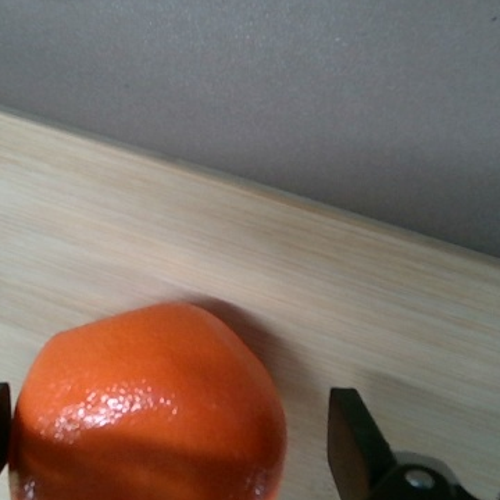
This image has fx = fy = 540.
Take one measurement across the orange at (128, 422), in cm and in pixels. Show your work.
Real span ≈ 7.1 cm
Endpoints: (14, 422), (285, 422)
Span in pixels = 285 − 14 = 271 px
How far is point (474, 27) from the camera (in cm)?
15.8
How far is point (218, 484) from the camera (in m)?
0.128
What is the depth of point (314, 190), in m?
0.176
